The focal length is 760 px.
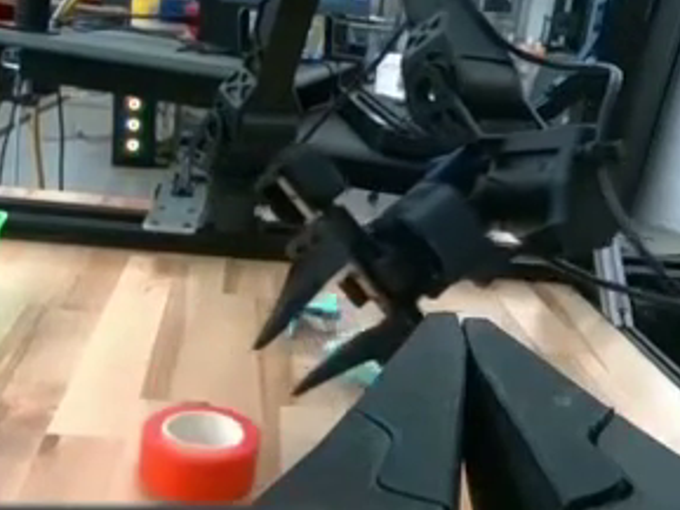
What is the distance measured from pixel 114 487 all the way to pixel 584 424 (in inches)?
13.43

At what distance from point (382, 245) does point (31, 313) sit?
10.27 inches

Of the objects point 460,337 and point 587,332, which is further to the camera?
point 587,332

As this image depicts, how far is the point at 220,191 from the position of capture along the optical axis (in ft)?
2.407

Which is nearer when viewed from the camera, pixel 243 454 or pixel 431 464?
pixel 431 464

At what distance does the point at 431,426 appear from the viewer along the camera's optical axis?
7.2cm

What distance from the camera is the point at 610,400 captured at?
552 mm

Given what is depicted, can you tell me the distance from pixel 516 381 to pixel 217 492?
32.0 centimetres

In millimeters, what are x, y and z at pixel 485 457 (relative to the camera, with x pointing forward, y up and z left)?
(84, -22, -16)

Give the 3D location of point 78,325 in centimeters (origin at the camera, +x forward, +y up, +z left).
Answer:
(54.8, -4.9, 18.1)

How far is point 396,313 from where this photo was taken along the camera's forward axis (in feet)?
1.504

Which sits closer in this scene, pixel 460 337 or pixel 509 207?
pixel 460 337

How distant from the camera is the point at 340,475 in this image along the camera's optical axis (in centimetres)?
6.4

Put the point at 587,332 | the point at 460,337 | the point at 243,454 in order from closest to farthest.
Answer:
the point at 460,337 → the point at 243,454 → the point at 587,332

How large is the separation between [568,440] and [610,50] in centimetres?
70.8

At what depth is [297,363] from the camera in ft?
1.766

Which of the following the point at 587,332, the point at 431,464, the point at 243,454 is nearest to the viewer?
the point at 431,464

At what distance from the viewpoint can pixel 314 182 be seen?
49.0 centimetres

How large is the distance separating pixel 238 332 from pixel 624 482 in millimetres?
520

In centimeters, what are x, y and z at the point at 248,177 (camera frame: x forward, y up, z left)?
(72.8, 7.4, 8.5)

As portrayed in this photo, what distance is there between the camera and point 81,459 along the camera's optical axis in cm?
39.1

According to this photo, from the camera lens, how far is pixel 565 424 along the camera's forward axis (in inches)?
2.84

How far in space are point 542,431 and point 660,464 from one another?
0.036 ft
